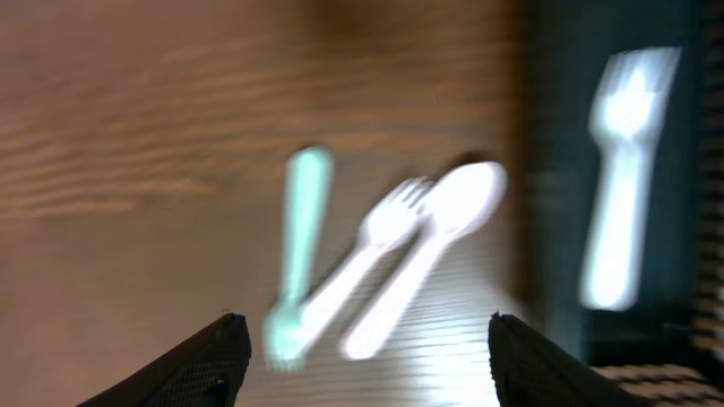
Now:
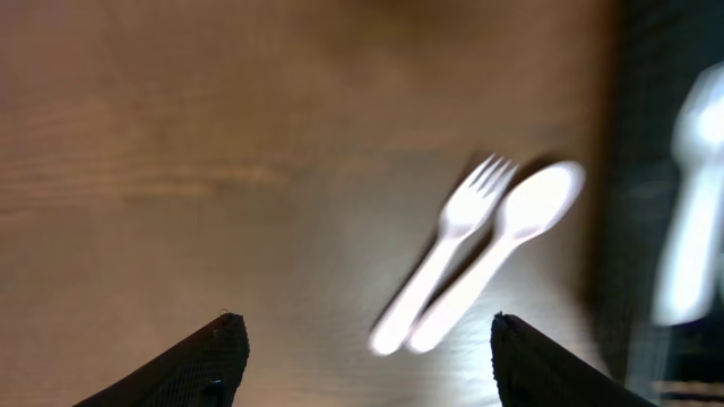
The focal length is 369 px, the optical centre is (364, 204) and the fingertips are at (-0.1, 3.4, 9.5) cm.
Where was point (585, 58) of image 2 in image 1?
[496, 56]
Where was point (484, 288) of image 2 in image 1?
[419, 288]
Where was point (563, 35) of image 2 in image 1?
[474, 35]
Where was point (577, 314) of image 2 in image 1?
[514, 308]
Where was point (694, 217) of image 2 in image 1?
[615, 200]
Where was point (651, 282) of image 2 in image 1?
[576, 272]
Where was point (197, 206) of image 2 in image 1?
[120, 222]
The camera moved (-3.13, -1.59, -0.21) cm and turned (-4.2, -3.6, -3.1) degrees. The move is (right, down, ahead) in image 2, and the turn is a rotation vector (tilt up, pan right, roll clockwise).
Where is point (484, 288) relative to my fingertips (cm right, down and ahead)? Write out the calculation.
Match in image 1: (419, 288)
Lens distortion: small
Corrected for the turn = (419, 288) rotated by (4.2, 3.6, 3.1) degrees = (438, 264)
Parallax in x = 438 − 484 = -46 px
Pixels from centre = 438 − 364 = 74 px
Depth = (focal length × move right − pixels from centre × move ahead) ÷ parallax = (369 × (-3.13) − 74 × (-0.21)) ÷ (-46) = (-1154.97 − (-15.54)) ÷ (-46) = -1139.43 ÷ (-46) = 24.8 cm
Right of the camera = (x − centre x) × depth ÷ focal length = (484 − 364) × 24.8 ÷ 369 = 8.1 cm
Down from the camera = (y − centre y) × depth ÷ focal length = (288 − 204) × 24.8 ÷ 369 = 5.6 cm
From the fingertips = (right, down, depth) − fingertips = (8.1, 5.6, 24.8) − (-0.1, 3.4, 9.5) = (8.2, 2.2, 15.3) cm
Would closing now pinch that exact spot? no
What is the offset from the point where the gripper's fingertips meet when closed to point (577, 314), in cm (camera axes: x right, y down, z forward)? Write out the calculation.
Match in image 1: (514, 308)
Lens distortion: small
Corrected for the turn = (514, 308) rotated by (4.2, 3.6, 3.1) degrees = (533, 290)
Parallax in x = 533 − 577 = -44 px
Pixels from centre = 533 − 364 = 169 px
Depth = (focal length × move right − pixels from centre × move ahead) ÷ parallax = (369 × (-3.13) − 169 × (-0.21)) ÷ (-44) = (-1154.97 − (-35.49)) ÷ (-44) = -1119.48 ÷ (-44) = 25.4 cm
Right of the camera ≈ 14.9 cm
Down from the camera ≈ 7.8 cm
From the fingertips = (right, down, depth) − fingertips = (14.9, 7.8, 25.4) − (-0.1, 3.4, 9.5) = (15.0, 4.4, 15.9) cm
Would closing now pinch that exact spot? no
